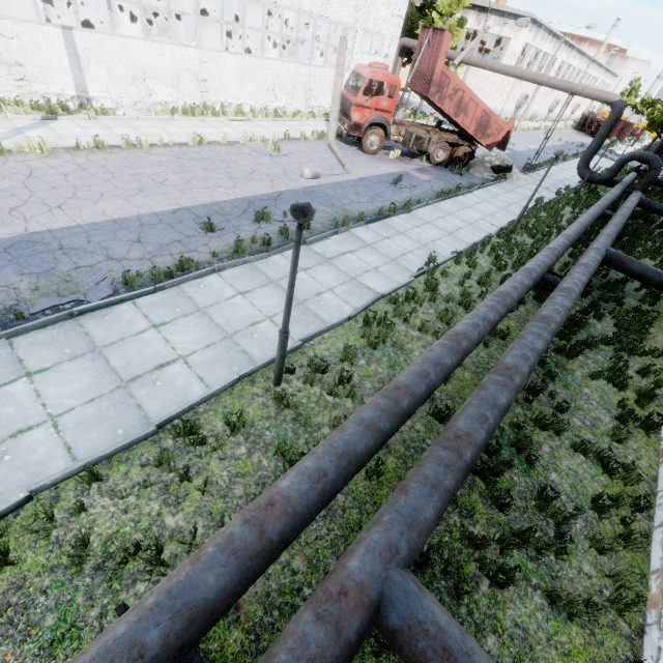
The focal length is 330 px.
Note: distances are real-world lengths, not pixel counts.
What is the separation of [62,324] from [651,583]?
10.4 metres

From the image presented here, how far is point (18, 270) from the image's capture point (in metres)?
6.87

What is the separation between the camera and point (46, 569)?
12.0 feet

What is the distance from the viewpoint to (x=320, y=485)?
3.68 metres

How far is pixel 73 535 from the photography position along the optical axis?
393cm

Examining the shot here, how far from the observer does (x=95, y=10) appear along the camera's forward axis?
18078mm

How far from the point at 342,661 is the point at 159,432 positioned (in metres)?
3.73

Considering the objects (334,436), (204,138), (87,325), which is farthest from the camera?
(204,138)

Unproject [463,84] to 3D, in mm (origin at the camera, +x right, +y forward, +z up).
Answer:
(6910, 17344, 12927)

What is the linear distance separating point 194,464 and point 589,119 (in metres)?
80.9

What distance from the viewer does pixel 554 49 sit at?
45656 millimetres

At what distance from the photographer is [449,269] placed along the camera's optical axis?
10.8 m

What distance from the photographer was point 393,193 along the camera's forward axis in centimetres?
1509

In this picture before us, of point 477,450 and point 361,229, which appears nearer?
point 477,450

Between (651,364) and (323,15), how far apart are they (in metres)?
25.4

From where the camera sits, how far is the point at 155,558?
383 cm

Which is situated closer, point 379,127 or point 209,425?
point 209,425

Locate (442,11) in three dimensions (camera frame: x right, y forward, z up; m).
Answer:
(9.48, 28.22, 27.20)

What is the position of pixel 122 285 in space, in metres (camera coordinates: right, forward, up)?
(-4.52, 7.18, 1.00)

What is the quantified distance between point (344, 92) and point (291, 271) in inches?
740

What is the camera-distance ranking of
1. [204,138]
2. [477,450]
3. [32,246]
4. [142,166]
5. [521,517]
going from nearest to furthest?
[477,450] → [521,517] → [32,246] → [142,166] → [204,138]

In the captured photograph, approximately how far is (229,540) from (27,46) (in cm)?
1956

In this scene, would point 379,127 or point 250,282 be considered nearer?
point 250,282
